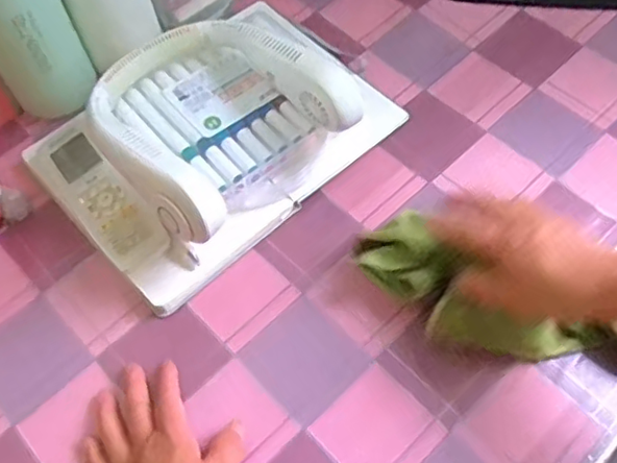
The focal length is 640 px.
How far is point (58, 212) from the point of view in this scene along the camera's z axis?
558 mm

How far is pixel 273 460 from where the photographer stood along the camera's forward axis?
1.447ft

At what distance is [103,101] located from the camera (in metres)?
0.516

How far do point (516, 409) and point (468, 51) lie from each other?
352 millimetres

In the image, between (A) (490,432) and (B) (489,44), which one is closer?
(A) (490,432)

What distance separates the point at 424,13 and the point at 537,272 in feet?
1.176

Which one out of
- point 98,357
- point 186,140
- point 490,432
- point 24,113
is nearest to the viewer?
point 490,432

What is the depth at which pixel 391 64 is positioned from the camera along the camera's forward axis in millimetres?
625

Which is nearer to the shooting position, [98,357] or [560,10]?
[98,357]

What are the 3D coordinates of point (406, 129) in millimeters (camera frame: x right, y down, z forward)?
(90, -93, 584)

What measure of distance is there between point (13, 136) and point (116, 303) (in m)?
0.242

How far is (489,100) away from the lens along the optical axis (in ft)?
1.994

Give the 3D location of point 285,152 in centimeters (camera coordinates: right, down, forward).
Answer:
(-2.0, -6.6, 54.0)

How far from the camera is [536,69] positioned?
0.612 metres

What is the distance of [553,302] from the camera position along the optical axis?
0.396 metres

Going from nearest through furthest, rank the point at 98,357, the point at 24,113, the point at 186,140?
the point at 98,357
the point at 186,140
the point at 24,113

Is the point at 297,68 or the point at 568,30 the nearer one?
the point at 297,68

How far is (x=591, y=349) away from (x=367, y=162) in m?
0.237

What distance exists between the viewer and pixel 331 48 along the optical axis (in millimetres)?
630

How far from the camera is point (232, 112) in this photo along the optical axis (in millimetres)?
552

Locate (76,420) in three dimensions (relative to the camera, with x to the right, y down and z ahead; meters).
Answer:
(-0.168, 0.137, 0.463)

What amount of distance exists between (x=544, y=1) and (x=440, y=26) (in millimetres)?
117
